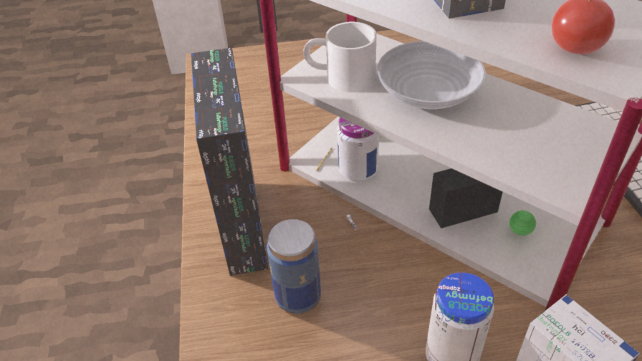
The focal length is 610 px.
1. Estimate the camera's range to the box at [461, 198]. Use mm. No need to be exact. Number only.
932
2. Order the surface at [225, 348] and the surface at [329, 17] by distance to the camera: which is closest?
surface at [225, 348]
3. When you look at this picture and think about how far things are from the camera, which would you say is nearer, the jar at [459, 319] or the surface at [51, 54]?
jar at [459, 319]
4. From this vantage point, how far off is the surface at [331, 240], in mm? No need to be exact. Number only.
983
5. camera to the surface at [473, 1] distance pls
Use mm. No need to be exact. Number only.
730
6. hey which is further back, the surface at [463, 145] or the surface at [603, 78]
surface at [463, 145]
